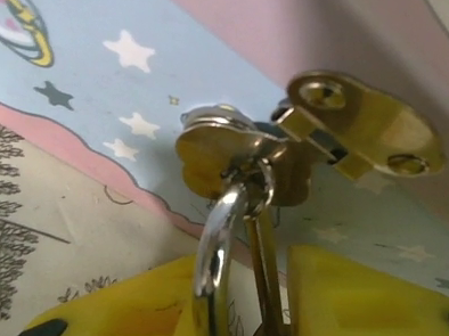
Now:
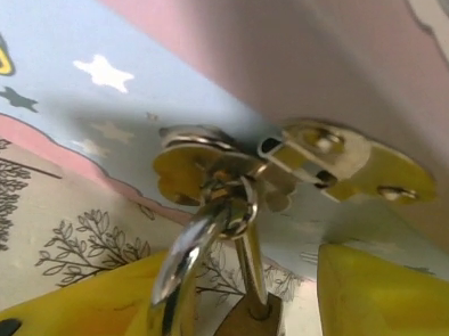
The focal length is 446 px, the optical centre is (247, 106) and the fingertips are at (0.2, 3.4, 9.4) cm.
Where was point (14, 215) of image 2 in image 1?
[19, 283]
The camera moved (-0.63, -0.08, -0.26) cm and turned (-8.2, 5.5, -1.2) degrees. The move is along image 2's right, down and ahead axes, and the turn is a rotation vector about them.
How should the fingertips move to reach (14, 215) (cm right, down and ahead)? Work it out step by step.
In image 1: (19, 283)
Lens distortion: small
Corrected for the turn = (19, 283) rotated by (8.2, -5.5, 1.2) degrees = (-29, 215)
Shift in x = -29 - 14 = -43 px
Pixels from centre = -29 - 247 = -276 px
Depth = (focal length * move right - pixels from centre * move ahead) / shift = (446 * (-0.63) - (-276) * (-0.26)) / (-43) = (-280.98 - 71.76) / (-43) = -352.74 / (-43) = 8.2 cm
Right of the camera = (x - centre x) * depth / focal length = (14 - 247) * 8.2 / 446 = -4.3 cm
Down from the camera = (y - centre y) * depth / focal length = (215 - 106) * 8.2 / 446 = 2.0 cm
Offset = (right, down, depth) - fingertips = (-4.3, 2.0, 8.2) - (0.2, 3.4, 9.4) = (-4.5, -1.4, -1.2) cm
Would closing now pinch that exact spot? no
